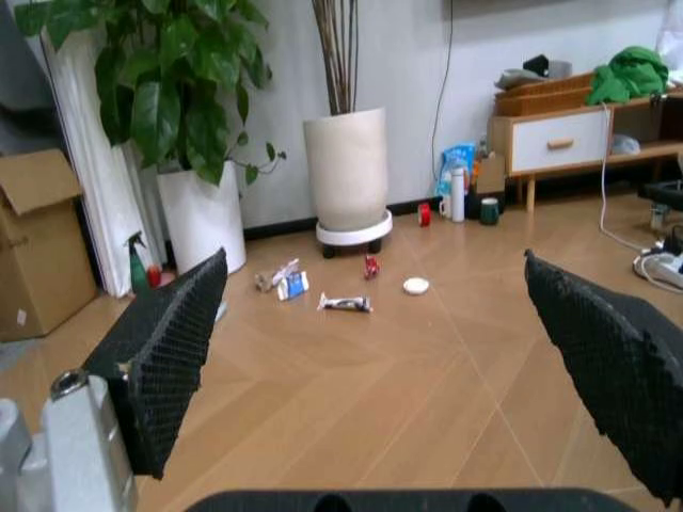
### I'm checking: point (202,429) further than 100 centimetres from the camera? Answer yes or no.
No

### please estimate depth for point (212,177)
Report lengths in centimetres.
150

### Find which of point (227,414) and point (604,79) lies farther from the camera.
point (604,79)

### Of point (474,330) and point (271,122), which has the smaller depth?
point (474,330)

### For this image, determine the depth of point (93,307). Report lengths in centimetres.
158

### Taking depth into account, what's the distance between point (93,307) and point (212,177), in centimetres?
73

